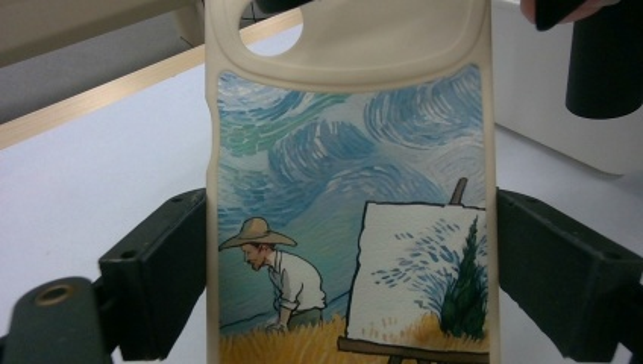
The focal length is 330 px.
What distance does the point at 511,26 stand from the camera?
0.218 metres

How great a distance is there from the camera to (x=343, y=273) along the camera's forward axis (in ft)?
0.258

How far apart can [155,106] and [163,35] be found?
2152mm

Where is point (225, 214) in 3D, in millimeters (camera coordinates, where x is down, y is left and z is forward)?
(8, 23, 80)

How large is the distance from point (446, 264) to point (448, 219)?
0.036 feet

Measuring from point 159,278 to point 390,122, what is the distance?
0.199ft

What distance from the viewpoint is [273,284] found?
78 millimetres

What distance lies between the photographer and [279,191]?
0.079 m

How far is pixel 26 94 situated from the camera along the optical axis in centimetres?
173.6

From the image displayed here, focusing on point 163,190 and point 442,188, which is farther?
point 163,190

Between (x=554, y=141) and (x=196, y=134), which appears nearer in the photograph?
(x=554, y=141)

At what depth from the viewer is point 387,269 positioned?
0.259ft

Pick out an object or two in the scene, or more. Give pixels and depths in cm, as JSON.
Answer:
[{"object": "easel", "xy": [414, 272], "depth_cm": 7.9}]

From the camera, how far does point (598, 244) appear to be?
6.2 cm

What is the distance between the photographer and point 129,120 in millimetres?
329

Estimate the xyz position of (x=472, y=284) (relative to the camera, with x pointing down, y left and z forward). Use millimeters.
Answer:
(25, -37, 80)

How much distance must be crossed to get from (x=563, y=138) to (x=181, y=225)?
0.864ft

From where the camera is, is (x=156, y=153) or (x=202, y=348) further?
(x=156, y=153)
